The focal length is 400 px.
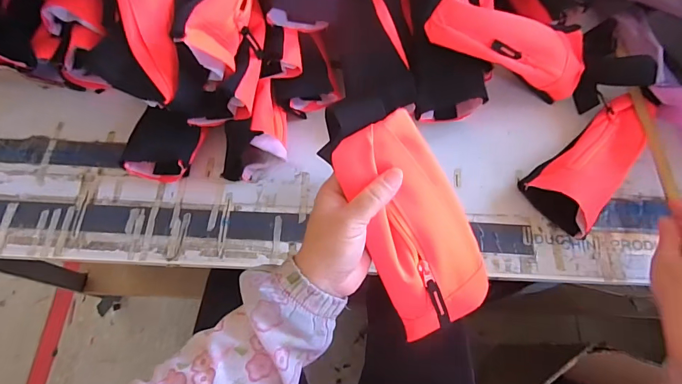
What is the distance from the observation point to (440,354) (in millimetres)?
540

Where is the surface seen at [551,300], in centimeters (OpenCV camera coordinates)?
(59.6, 30.8, 112.3)

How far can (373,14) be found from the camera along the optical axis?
0.548 m

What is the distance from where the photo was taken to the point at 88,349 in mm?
1158

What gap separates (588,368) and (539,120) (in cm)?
52.9

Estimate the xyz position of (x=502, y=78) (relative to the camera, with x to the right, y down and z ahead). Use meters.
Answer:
(0.236, -0.166, 0.580)

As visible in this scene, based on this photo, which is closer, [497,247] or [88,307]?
[497,247]

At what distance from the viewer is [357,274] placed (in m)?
0.341

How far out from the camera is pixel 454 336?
1.766ft

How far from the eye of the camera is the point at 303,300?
317 millimetres

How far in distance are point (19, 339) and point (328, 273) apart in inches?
51.93

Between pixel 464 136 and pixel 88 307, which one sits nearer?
pixel 464 136

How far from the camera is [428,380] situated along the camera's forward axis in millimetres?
534

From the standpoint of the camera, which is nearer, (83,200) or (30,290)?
(83,200)

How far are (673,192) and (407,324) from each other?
0.373 m

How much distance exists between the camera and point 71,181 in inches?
21.88

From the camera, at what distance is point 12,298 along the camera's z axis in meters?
1.225

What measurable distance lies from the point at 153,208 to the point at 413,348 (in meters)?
0.407

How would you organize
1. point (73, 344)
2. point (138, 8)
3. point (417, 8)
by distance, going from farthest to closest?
point (73, 344) → point (417, 8) → point (138, 8)

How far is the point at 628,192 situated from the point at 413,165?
369 millimetres

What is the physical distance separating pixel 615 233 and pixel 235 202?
0.492m

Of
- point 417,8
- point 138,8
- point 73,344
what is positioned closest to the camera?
point 138,8

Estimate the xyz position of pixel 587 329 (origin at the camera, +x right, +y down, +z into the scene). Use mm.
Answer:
(663, 370, 1068)
